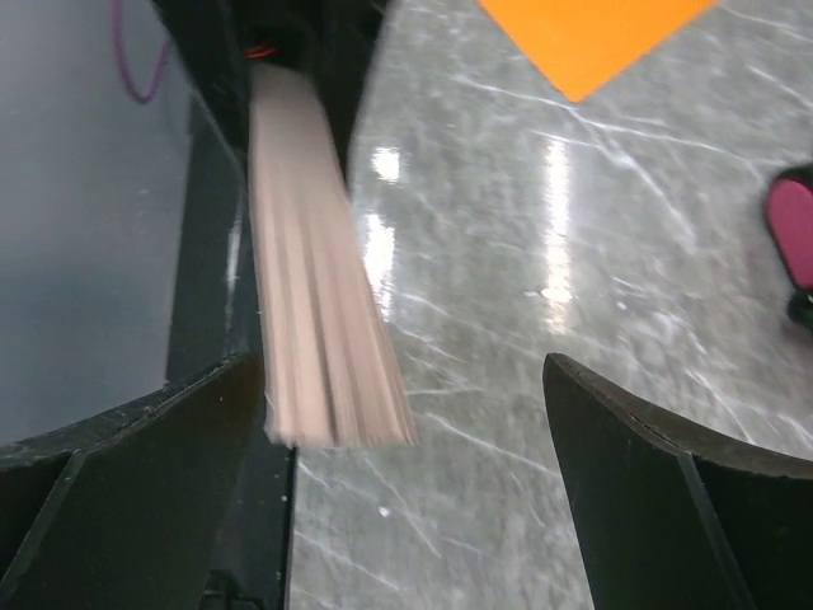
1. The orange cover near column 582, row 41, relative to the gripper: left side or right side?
Right.
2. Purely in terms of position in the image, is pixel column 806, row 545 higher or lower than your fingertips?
Lower.
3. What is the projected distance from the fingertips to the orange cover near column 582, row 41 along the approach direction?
14.7 in.
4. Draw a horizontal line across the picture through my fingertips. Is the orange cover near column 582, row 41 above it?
Yes.
